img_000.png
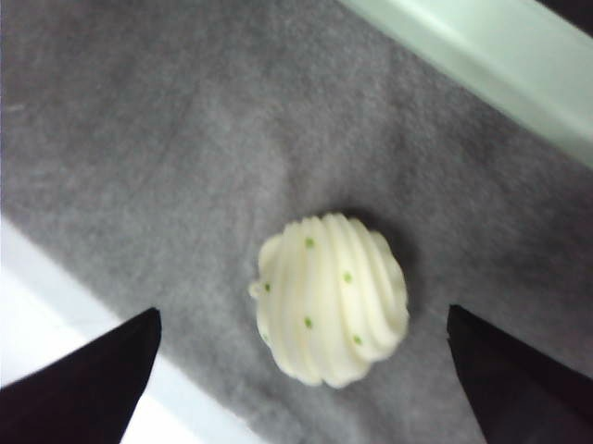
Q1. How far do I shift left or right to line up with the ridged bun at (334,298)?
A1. 0.9 centimeters right.

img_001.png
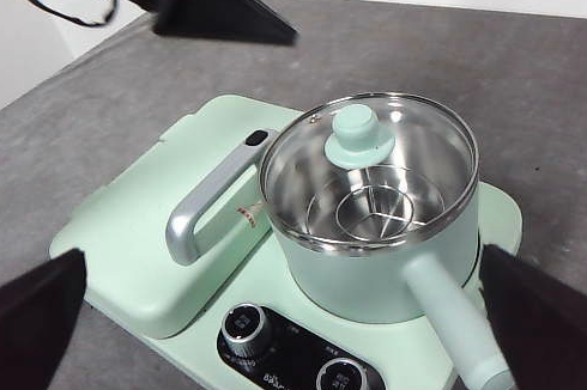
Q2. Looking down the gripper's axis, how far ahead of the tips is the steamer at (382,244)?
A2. 18.2 centimeters from the fingertips.

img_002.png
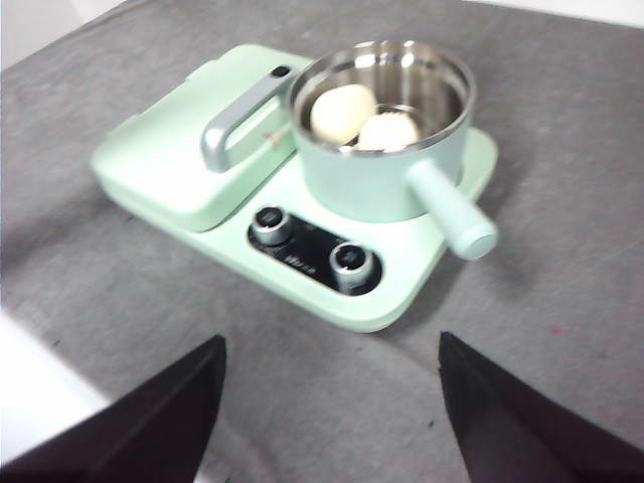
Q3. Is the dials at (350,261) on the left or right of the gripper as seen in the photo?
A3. For the dials at (350,261), it's right.

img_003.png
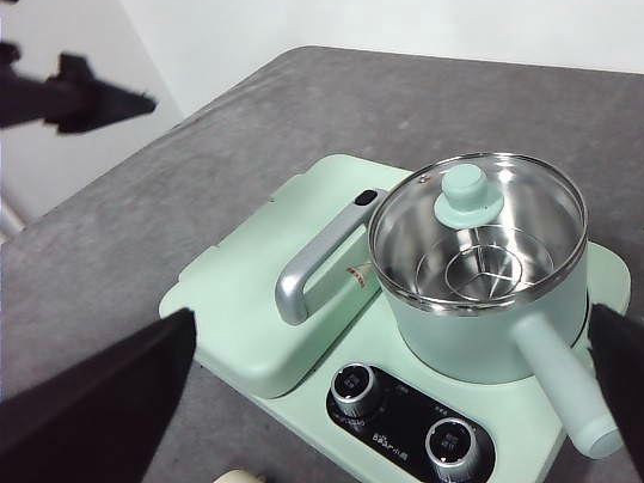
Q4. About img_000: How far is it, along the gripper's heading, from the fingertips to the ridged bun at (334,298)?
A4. 1.2 centimeters forward.

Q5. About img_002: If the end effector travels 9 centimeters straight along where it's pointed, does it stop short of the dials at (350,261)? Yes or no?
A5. yes

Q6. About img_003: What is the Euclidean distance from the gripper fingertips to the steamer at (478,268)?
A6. roughly 30.1 centimeters

